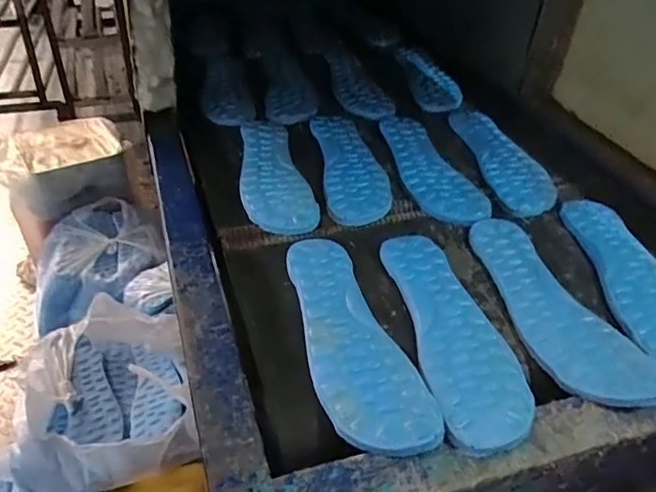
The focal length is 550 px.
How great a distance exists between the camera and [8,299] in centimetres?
137.6

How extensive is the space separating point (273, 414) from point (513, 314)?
239 mm

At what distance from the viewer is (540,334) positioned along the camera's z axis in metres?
0.493

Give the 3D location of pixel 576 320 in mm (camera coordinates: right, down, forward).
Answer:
(221, 66, 502)

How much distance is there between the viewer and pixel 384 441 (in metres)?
0.392

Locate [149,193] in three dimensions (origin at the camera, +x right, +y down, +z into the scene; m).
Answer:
(-0.604, -0.177, 1.819)

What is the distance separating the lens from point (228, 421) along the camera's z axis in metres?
0.401

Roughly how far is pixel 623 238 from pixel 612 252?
0.098ft

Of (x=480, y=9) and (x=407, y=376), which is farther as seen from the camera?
(x=480, y=9)

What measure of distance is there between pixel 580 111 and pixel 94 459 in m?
0.858

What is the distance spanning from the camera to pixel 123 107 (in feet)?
6.343

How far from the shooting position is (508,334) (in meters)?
0.499

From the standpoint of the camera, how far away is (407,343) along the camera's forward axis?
0.480m

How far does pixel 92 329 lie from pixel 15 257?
2.674 feet

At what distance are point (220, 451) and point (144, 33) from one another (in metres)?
0.484

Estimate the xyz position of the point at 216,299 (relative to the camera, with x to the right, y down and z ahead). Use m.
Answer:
(-0.103, 0.049, 0.496)

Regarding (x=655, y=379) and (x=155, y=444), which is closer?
(x=655, y=379)

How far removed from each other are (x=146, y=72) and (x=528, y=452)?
56.3 centimetres

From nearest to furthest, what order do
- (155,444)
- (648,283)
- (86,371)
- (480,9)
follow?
(648,283) → (155,444) → (86,371) → (480,9)

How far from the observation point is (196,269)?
52.3cm

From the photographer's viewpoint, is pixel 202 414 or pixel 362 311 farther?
pixel 362 311

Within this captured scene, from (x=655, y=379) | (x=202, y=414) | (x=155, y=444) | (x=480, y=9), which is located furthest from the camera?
(x=480, y=9)

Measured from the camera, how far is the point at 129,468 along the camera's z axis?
71.1 centimetres
